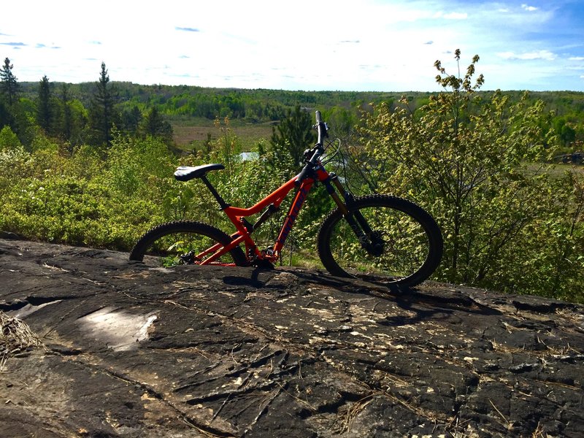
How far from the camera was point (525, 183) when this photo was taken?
805cm

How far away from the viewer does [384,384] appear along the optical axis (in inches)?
101

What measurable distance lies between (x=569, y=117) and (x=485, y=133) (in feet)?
231

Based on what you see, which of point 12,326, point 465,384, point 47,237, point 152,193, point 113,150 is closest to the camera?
point 465,384

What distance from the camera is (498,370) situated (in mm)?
2709

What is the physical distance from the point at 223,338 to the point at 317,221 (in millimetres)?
5617

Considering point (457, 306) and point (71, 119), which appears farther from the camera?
point (71, 119)

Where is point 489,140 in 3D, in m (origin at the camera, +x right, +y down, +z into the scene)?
(3.70, -1.47, 8.38)

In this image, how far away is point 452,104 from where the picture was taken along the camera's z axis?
8031 mm

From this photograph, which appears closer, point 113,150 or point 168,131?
point 113,150

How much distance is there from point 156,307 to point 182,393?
3.40ft

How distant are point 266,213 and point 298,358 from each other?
70.4 inches

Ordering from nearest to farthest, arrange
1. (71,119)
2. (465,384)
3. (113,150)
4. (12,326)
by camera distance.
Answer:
(465,384) → (12,326) → (113,150) → (71,119)

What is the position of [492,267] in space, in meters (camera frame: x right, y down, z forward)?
(3.86, 0.93, 8.61)

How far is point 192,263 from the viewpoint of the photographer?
4441 millimetres

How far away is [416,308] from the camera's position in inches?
141

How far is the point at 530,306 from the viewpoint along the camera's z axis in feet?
12.4

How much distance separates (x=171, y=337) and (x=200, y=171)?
1713mm

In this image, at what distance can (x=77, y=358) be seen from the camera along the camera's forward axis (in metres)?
2.76

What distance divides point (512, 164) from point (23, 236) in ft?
29.3

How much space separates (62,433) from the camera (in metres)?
2.15

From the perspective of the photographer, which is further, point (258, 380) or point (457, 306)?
point (457, 306)

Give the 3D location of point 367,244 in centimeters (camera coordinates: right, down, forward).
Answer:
(73, 24, 431)
